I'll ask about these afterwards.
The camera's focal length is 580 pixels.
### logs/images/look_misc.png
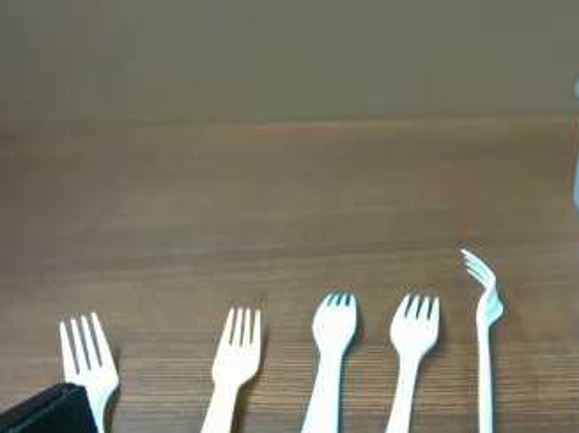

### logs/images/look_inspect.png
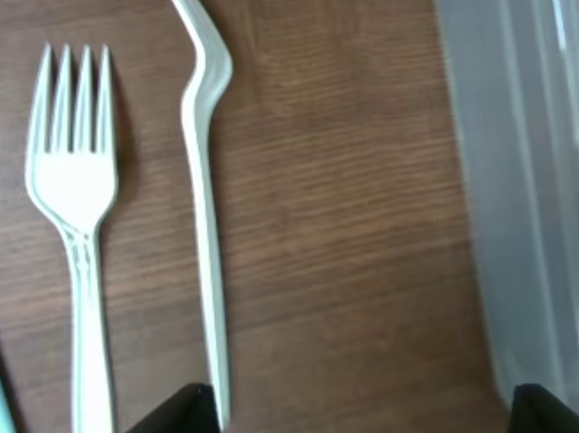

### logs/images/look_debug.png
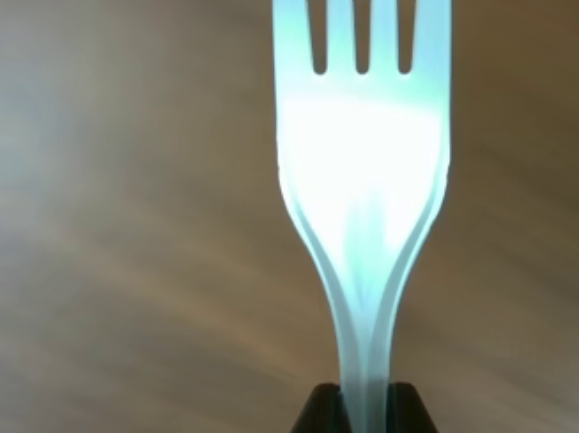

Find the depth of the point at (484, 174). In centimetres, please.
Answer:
About 27.4 centimeters.
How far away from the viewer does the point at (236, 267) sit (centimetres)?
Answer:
About 25.2 centimeters.
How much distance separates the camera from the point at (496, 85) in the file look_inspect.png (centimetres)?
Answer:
About 21.1 centimeters.
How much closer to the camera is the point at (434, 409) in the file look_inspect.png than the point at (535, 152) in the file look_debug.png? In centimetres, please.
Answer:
5.8 centimeters.
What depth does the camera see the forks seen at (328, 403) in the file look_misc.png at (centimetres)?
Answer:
About 30.3 centimeters.
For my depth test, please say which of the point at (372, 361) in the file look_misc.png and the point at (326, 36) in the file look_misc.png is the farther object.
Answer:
The point at (326, 36) in the file look_misc.png.
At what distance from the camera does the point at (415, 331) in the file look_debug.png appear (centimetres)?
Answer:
About 26.2 centimeters.
